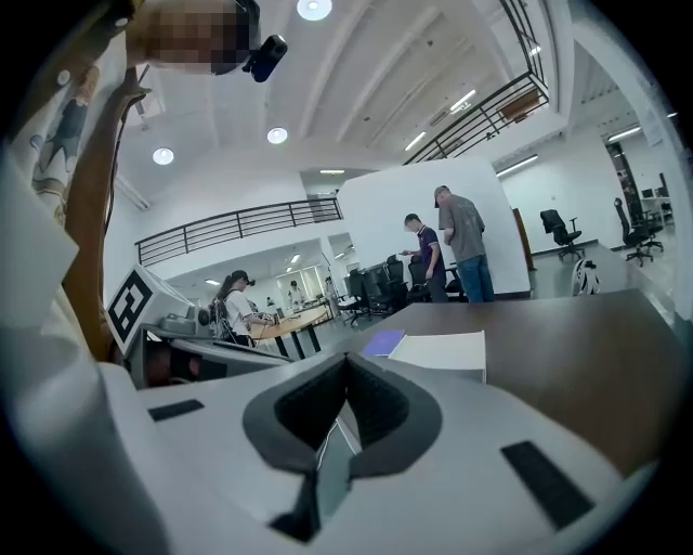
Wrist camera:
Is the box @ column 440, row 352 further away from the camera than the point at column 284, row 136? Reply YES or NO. NO
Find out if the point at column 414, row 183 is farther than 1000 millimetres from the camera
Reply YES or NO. YES
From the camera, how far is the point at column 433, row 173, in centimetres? 233.9
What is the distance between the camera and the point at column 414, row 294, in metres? 2.514
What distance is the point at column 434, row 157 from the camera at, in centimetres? 363.0
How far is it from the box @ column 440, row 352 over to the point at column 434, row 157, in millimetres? 5226
